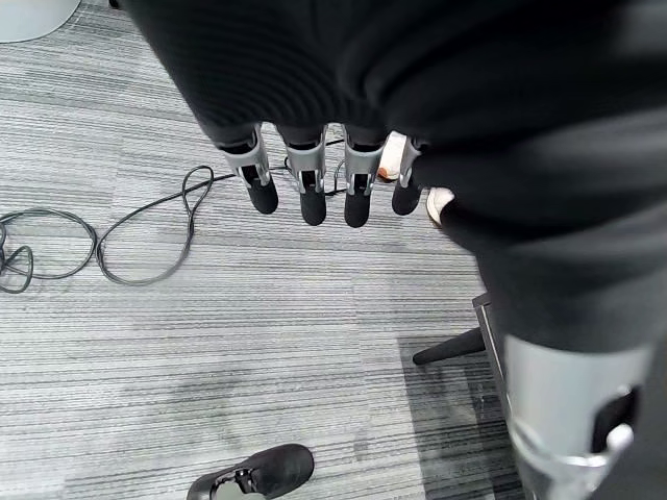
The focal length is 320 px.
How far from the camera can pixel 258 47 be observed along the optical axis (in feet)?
0.21

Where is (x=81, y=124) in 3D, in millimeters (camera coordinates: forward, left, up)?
(617, 498, 281)

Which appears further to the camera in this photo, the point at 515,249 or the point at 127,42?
the point at 127,42

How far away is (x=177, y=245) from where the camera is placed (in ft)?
1.89

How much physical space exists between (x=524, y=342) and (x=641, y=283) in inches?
1.02

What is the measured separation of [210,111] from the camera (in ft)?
0.27

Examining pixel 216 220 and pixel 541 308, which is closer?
pixel 541 308

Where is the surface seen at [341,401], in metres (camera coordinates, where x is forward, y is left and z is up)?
(0.549, -0.002, -0.225)

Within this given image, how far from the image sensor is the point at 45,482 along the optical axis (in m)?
0.41

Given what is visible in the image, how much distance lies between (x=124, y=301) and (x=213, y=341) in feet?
0.50

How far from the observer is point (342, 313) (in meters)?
0.61

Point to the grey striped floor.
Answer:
(210, 343)

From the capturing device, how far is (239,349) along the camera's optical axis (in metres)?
0.54

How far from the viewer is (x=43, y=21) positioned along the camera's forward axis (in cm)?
67.5

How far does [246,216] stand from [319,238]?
0.15 meters

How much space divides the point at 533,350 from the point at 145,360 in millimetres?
557

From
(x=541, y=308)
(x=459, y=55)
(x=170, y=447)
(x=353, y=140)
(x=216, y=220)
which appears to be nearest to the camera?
(x=459, y=55)

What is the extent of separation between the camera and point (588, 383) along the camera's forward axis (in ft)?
0.24
